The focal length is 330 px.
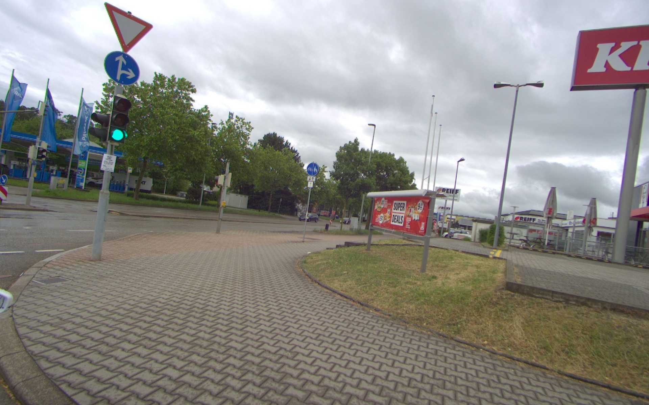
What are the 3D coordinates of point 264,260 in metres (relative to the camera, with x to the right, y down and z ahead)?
(-1.57, 1.20, 8.58)

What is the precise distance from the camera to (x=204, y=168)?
3365 centimetres

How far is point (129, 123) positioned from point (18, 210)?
42.6 ft

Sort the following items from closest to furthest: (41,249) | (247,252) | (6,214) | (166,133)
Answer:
1. (41,249)
2. (247,252)
3. (6,214)
4. (166,133)

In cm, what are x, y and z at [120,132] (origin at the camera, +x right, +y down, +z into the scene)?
(-378, -140, 614)

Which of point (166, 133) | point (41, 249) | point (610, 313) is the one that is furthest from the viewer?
point (166, 133)

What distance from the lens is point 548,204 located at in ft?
76.1

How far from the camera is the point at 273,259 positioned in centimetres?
893

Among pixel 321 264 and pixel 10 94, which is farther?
pixel 10 94

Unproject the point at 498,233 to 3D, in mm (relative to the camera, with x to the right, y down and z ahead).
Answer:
(7899, 942, 15301)

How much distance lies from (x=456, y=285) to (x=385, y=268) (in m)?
1.63

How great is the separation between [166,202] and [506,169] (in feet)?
117

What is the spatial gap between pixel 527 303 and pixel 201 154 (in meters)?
34.3

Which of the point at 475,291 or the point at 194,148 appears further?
the point at 194,148

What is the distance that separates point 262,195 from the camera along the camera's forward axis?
74.0 m

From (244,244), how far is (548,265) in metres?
9.90

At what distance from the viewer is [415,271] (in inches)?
272

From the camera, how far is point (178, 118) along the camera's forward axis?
31927 millimetres

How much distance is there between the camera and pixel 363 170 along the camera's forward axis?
2692 centimetres

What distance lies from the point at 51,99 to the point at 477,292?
4200 cm

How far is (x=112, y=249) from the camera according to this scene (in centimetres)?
777

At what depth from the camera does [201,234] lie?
13.5 m

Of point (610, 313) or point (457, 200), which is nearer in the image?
point (610, 313)
